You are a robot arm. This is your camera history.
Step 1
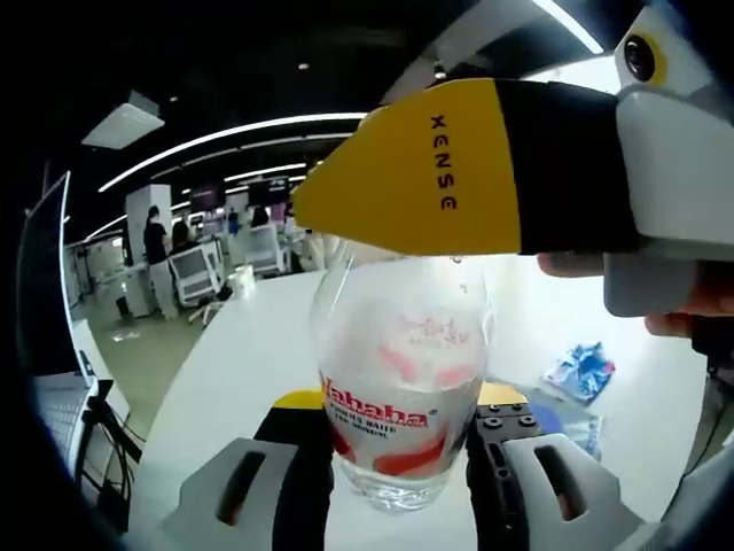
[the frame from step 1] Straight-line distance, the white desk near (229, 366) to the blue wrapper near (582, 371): 64cm.
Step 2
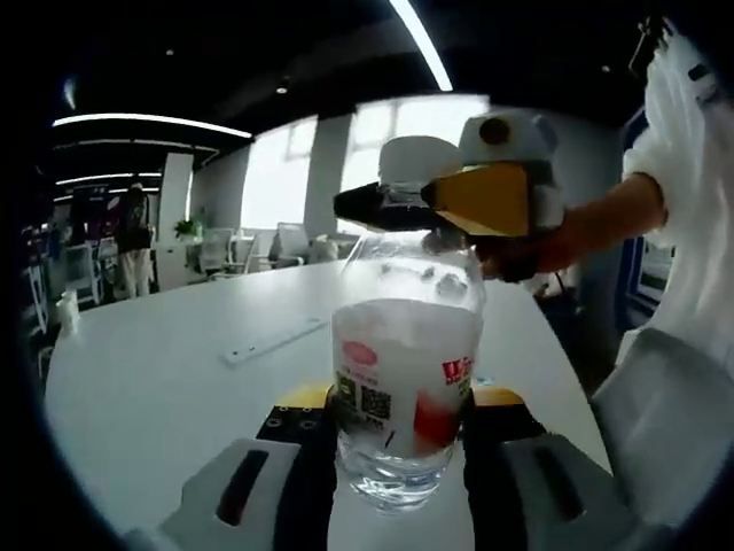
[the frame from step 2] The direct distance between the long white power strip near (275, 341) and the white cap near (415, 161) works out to 46cm.
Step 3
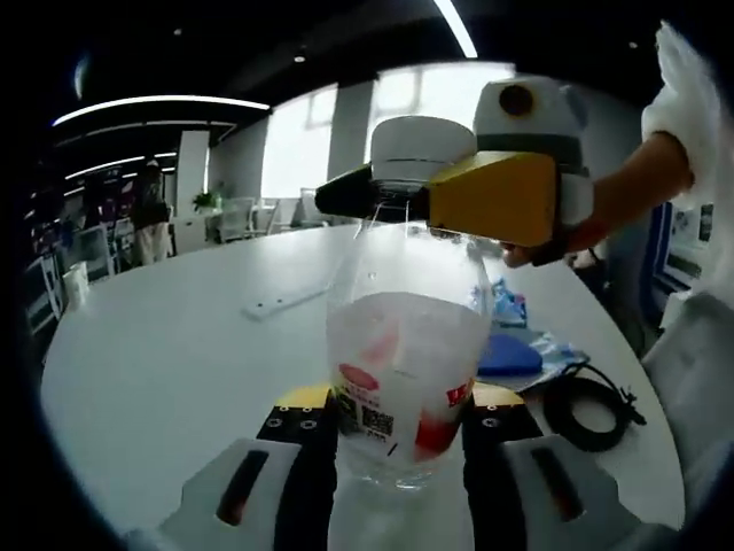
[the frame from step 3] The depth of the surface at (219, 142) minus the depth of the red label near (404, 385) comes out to 414cm.
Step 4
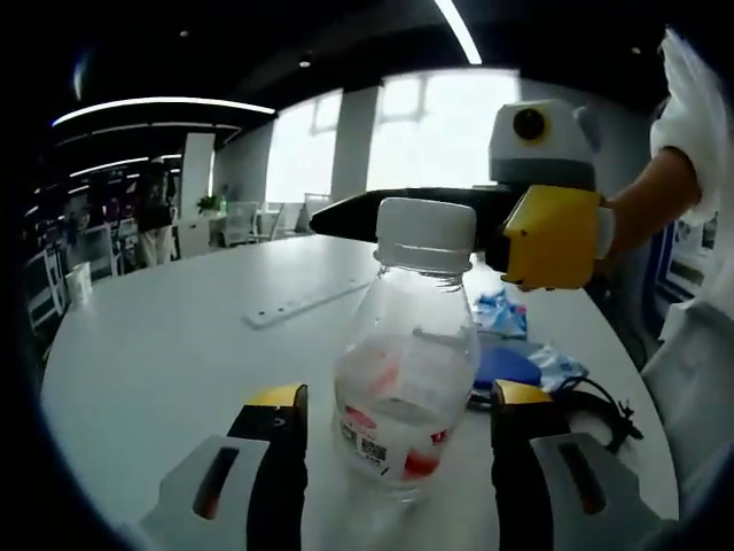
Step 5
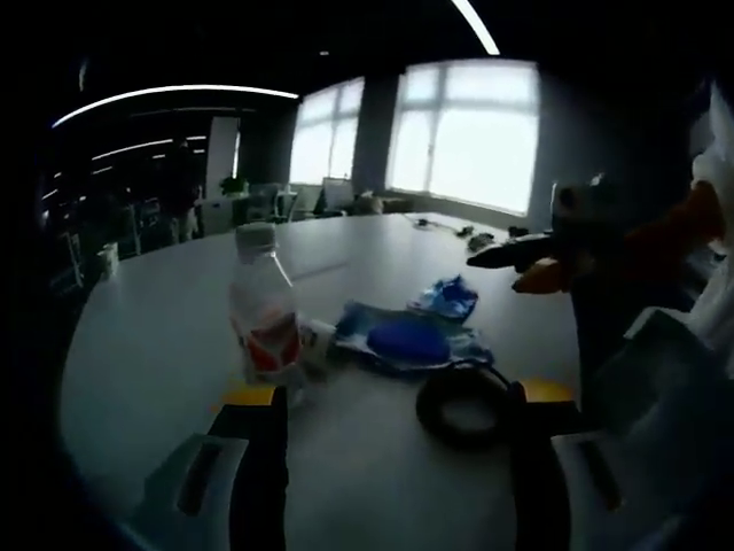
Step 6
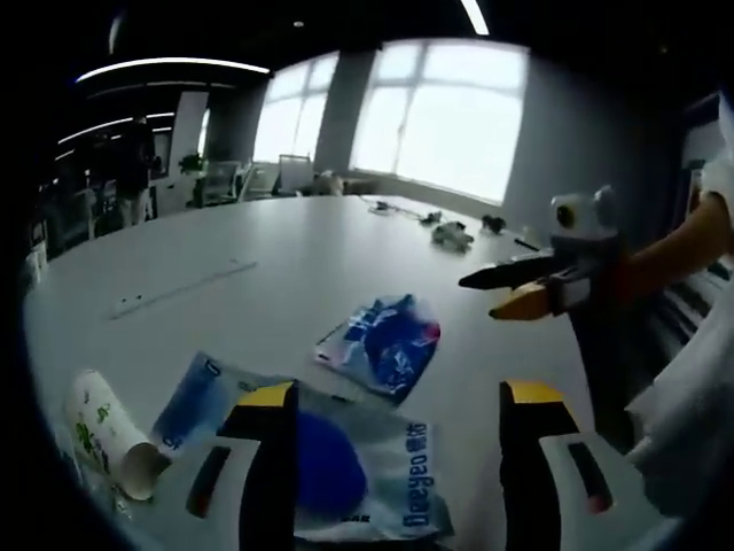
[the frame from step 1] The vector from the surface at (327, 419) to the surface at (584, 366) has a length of 42cm.
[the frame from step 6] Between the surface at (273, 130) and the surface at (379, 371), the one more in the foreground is the surface at (379, 371).
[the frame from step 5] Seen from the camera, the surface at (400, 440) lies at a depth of 19cm.
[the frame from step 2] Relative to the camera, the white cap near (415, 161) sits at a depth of 7cm.
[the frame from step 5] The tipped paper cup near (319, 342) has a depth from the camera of 25cm.
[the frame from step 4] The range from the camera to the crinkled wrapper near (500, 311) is 35cm.
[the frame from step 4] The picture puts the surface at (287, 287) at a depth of 47cm.
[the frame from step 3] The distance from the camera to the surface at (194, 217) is 210cm.
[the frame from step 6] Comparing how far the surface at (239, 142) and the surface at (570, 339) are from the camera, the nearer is the surface at (570, 339).
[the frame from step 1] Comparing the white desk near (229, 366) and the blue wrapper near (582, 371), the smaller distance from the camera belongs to the blue wrapper.
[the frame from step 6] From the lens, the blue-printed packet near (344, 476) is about 12cm away.
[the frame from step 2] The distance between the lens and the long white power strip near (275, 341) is 44cm.
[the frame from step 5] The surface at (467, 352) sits 31cm from the camera.
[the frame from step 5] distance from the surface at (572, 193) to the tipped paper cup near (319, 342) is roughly 32cm
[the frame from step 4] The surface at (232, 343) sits 26cm from the camera.
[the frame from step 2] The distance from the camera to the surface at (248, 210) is 377cm.
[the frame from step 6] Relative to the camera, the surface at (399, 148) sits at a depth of 224cm.
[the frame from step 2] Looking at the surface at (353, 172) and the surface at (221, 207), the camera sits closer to the surface at (353, 172).
